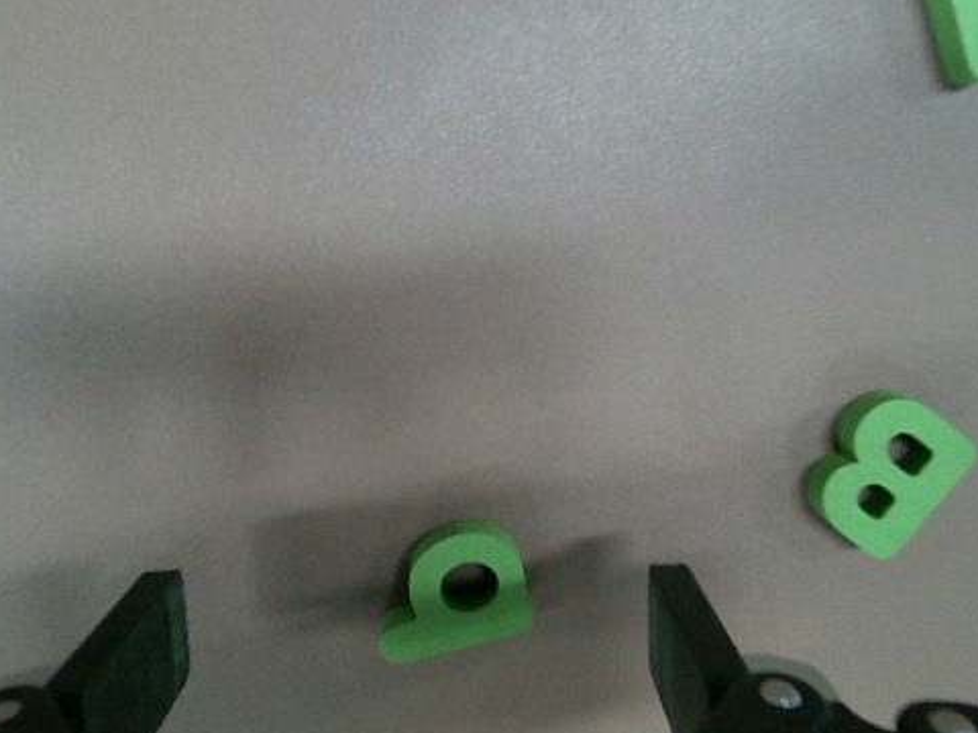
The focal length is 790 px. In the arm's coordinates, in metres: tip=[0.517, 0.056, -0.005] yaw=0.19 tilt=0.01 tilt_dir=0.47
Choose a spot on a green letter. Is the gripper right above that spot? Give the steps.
Green letter: at (463, 593)
Spot straight below the gripper: (418, 581)
Error right in the image ≈ 0.008 m
Error up in the image ≈ -0.004 m
Image right, in the arm's axes = (cos(yaw), sin(yaw)) = (cos(0.19), sin(0.19)) = (0.982, 0.189)
Image up, in the arm's axes = (-sin(yaw), cos(yaw)) = (-0.189, 0.982)
Move = error right × image right + error up × image up = 0.008 × (0.982, 0.189) + (-0.004) × (-0.189, 0.982) = (0.009, -0.002) m
New position = tip + move = (0.517, 0.056) + (0.009, -0.002) = (0.526, 0.054) m
Length of the move = √(0.009² + (-0.002)²) = 0.009 m
Lined up (within 0.02 m)? 0.009 < 0.02, so yes
